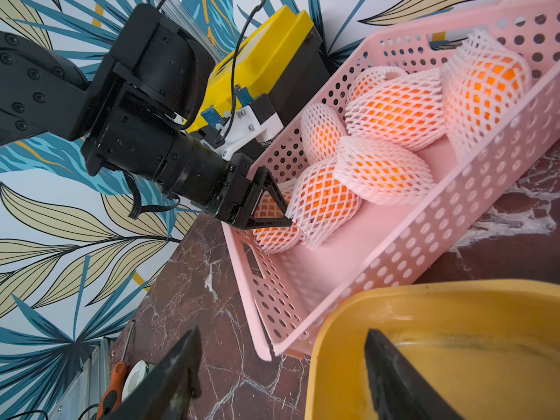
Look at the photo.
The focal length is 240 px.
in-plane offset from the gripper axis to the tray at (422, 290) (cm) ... right: 9 / down: 2
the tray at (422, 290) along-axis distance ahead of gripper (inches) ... 2
